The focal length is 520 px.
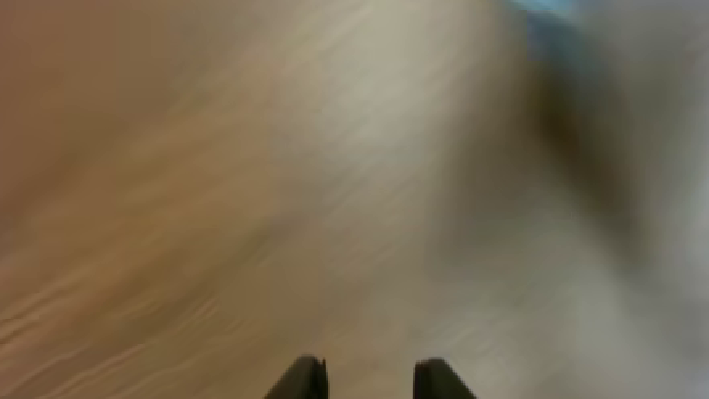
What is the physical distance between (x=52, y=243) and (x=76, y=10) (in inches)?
5.33

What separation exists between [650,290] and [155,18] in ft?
0.876

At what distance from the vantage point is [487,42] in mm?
221

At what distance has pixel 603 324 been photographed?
0.248 metres

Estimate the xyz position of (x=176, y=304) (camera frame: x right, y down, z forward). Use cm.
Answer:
(-10.2, 6.0, 30.3)

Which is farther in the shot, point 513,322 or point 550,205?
point 513,322

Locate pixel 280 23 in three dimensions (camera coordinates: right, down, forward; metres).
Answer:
(-0.034, -0.081, 0.239)

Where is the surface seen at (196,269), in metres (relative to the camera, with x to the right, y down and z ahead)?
(-0.087, 0.039, 0.292)

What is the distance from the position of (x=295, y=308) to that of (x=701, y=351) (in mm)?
201

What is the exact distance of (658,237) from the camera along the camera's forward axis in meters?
0.229

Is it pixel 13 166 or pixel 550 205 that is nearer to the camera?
pixel 550 205

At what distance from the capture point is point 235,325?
297 millimetres

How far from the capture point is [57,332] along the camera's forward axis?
0.330 m

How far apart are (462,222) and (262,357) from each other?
14.0cm

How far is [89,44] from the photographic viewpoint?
0.264 m

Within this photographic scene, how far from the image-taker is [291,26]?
0.238 metres

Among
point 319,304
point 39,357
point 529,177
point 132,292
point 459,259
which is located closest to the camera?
point 529,177

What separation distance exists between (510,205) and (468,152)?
0.104 ft

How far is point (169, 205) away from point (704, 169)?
257mm

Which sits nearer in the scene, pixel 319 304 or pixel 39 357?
pixel 319 304

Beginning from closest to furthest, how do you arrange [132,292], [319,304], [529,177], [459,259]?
[529,177], [459,259], [319,304], [132,292]

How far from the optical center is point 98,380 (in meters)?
0.335

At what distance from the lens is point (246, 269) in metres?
0.284
